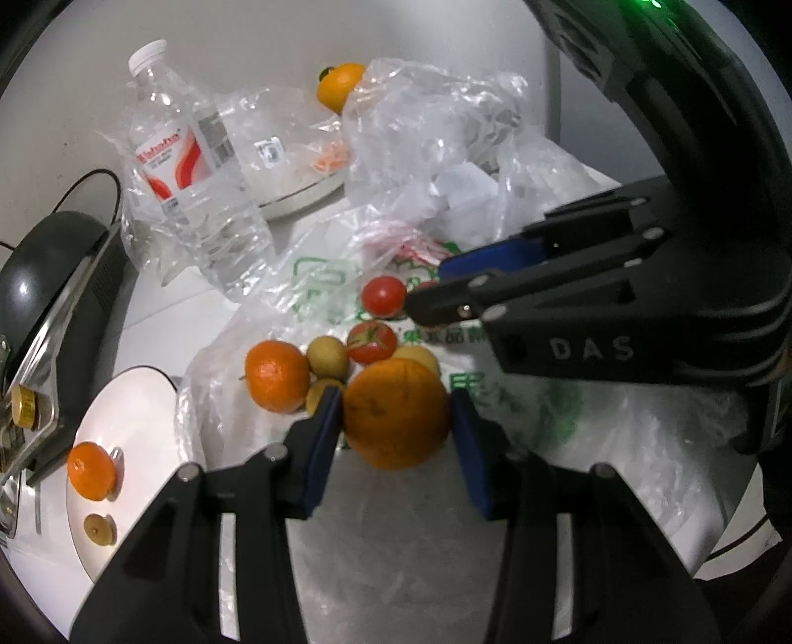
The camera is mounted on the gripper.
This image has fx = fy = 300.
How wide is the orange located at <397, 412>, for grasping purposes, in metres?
0.039 m

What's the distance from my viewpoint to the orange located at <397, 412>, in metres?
0.100 m

